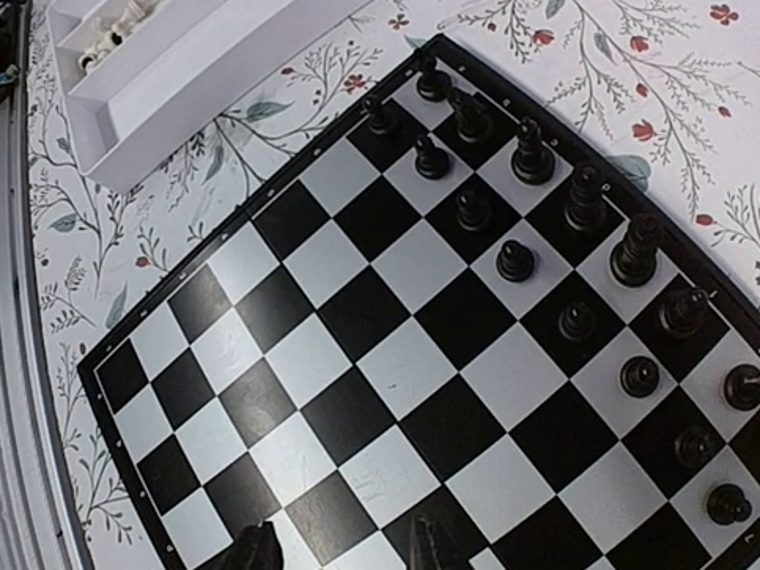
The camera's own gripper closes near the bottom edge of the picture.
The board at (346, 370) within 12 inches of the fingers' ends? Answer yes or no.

Yes

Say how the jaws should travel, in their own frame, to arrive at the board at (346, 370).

Right 0.2 inches, down 1.9 inches and forward 4.9 inches

